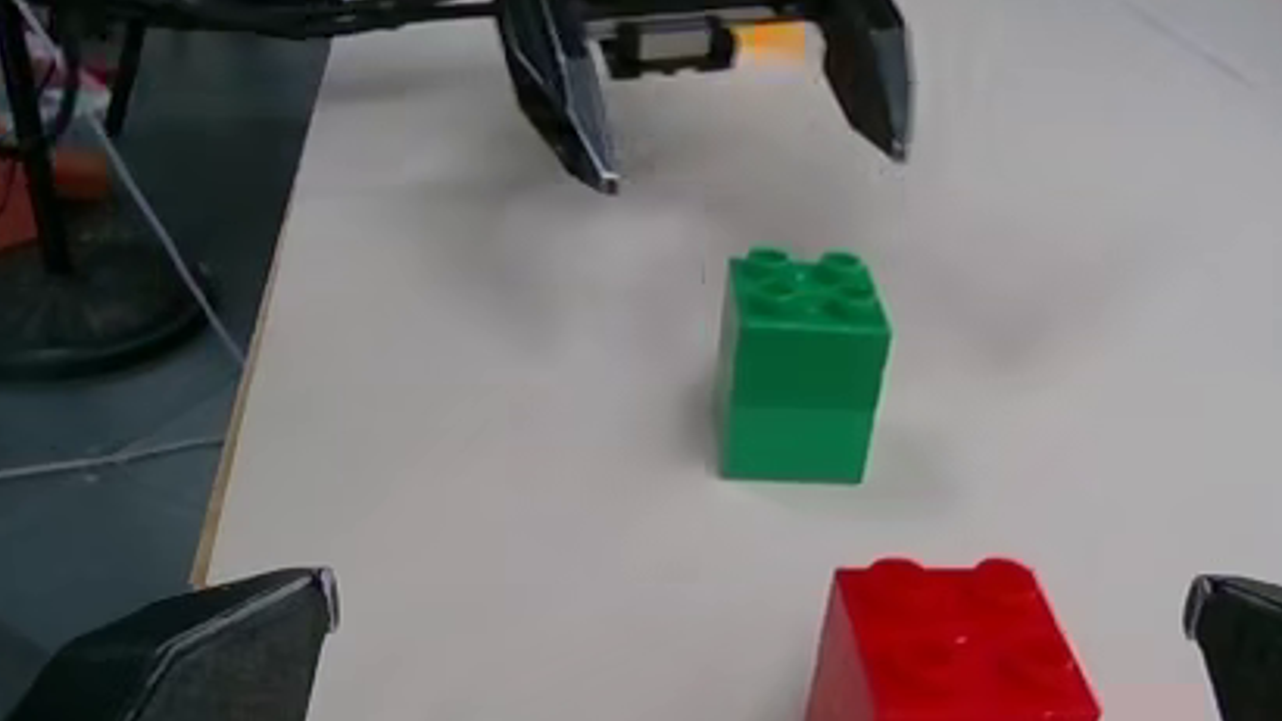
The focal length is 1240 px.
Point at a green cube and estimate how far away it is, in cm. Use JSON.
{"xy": [806, 338], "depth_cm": 24.4}
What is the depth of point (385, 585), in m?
0.231
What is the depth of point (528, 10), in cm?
28.9
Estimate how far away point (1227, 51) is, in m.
0.567
